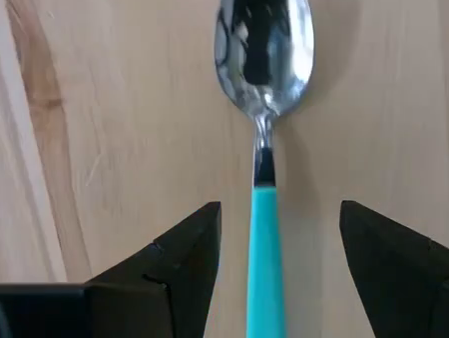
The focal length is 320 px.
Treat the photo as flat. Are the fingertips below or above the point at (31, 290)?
above

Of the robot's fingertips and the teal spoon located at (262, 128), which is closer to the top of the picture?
the teal spoon located at (262, 128)

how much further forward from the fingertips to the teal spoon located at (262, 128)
3.5cm

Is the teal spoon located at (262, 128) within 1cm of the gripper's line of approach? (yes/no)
no

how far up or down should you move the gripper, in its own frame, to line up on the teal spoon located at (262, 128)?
up by 2.2cm

